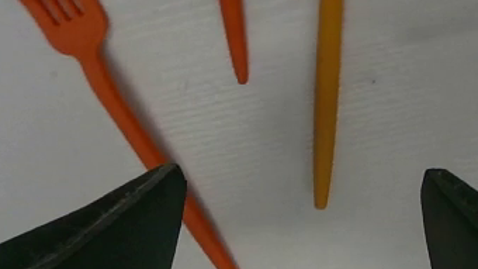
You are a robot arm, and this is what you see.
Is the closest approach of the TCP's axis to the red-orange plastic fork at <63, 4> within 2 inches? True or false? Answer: false
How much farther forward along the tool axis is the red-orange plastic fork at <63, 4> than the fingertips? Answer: Still 58 millimeters.
